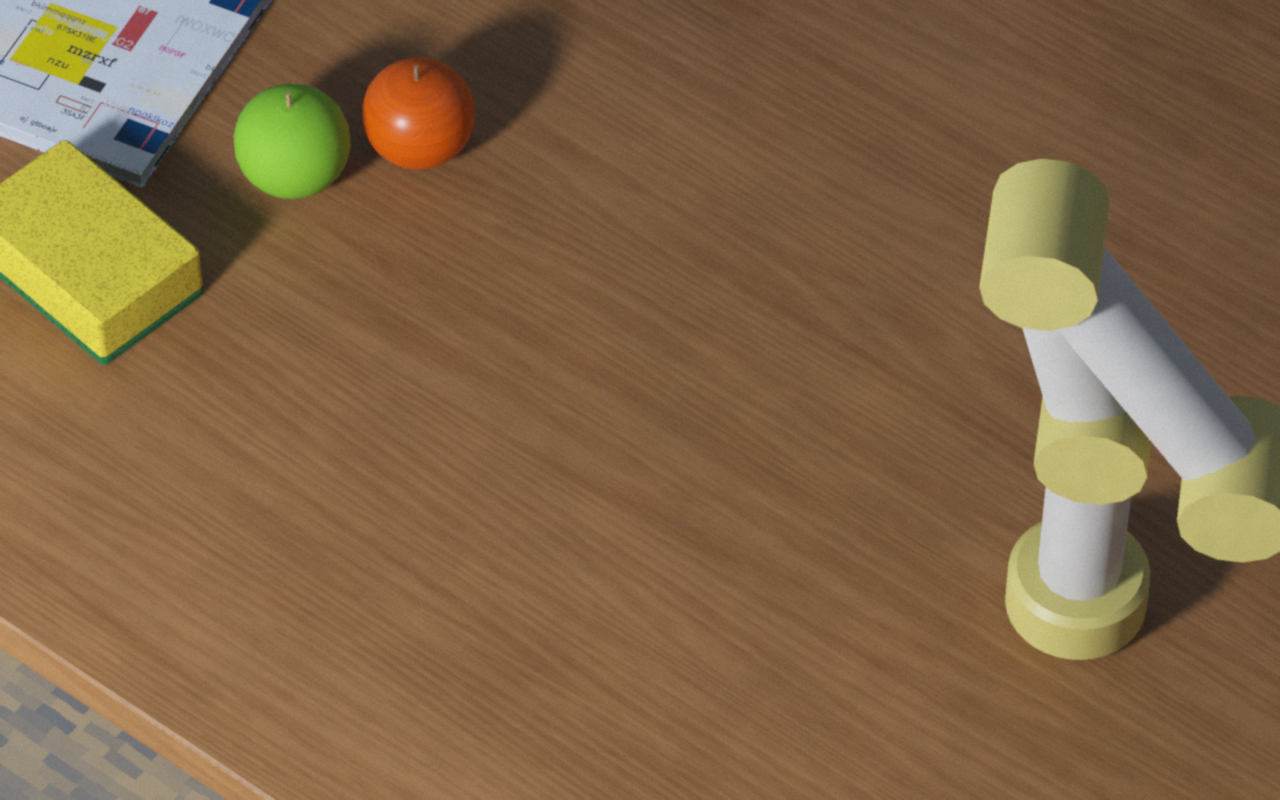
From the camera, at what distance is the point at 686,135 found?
2895mm

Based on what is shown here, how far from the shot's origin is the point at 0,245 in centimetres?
280.4

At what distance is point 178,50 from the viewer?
2.918 meters

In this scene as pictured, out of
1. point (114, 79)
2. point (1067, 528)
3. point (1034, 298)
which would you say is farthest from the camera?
point (114, 79)

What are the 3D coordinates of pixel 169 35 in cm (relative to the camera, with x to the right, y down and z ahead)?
(-26.4, -20.4, 292.5)

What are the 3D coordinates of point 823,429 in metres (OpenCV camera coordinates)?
(0.097, 0.016, 2.771)

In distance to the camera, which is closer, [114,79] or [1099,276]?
[1099,276]

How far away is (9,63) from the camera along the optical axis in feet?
9.554

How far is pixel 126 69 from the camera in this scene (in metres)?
2.909

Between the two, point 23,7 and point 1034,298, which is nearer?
point 1034,298

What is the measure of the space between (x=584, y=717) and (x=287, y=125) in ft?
1.272

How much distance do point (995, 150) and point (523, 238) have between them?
268 mm

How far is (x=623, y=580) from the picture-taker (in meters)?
2.711

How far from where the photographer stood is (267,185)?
111.78 inches

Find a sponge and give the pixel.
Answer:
(92, 253)

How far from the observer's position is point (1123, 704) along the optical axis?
2663 millimetres

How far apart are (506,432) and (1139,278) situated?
358 mm

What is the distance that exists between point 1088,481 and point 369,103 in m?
0.508
